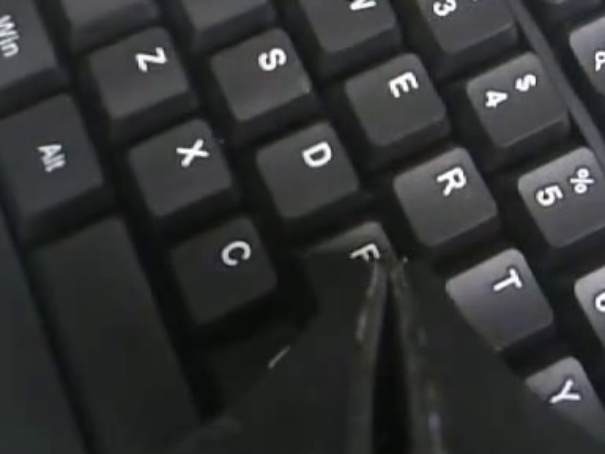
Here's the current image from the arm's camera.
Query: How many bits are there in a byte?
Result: Eight
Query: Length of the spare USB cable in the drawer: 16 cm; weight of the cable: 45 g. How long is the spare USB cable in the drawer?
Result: 16 cm
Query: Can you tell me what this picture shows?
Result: It shows a close-up of a black computer keyboard with white lettering, with a dark gripper reaching in from the bottom edge.
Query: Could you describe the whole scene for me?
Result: A black keyboard with white letters and symbols fills the view, turned so that its lettering appears sideways. Keys such as Z, X, C, S, D, E, R and T can be seen, along with Alt and Win keys at the left. Dark gripper fingers come up from the bottom and cover part of the keyboard near the F key.
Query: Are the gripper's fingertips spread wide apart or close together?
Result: Close together
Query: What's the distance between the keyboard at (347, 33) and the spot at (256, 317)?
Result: 5.1 cm.
